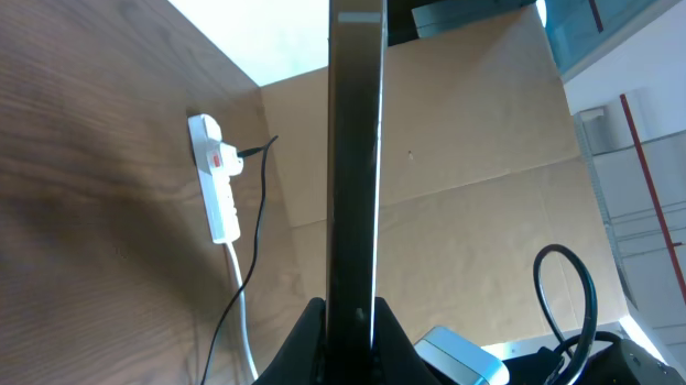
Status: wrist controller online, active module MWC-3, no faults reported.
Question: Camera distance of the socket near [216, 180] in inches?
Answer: about 22.0 in

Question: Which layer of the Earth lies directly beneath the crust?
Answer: The mantle

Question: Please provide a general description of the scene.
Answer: A brown wood-grain surface occupies the left side, with a white power strip and black and white cables lying near a tan panel. A long, dark, glossy object rises through the centre from black gripper parts at the lower edge. A looped black cable and a pale background with a red bar appear on the right.

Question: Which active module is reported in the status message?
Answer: MWC-3

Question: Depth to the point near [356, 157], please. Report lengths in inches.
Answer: about 2.7 in

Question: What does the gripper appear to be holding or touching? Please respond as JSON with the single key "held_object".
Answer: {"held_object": "long, dark, glossy bar-shaped object"}

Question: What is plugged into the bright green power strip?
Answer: The power strip is white rather than green, and a white plug with a black cable is inserted into it.

